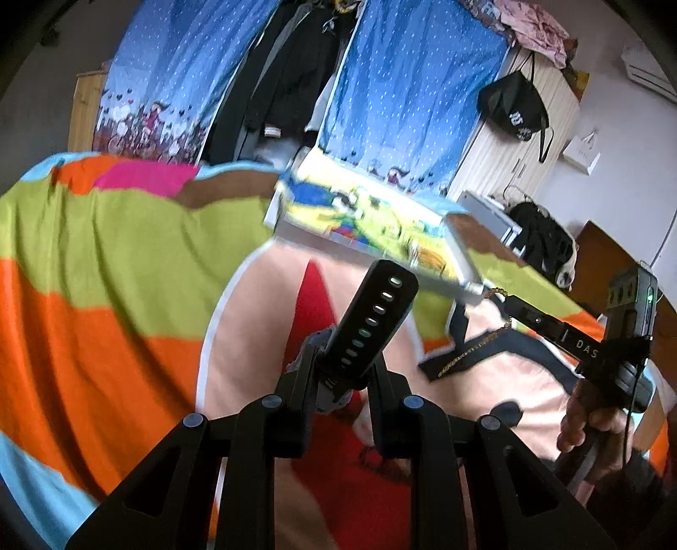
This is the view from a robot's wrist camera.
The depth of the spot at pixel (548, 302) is 0.550 metres.
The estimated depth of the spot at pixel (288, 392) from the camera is 0.080 metres.
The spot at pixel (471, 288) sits 0.360 metres from the camera.
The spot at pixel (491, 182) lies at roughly 1.154 metres from the camera.
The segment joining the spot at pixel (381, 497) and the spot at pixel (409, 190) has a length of 1.081 metres.
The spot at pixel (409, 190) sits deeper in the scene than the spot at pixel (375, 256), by 0.730 metres.
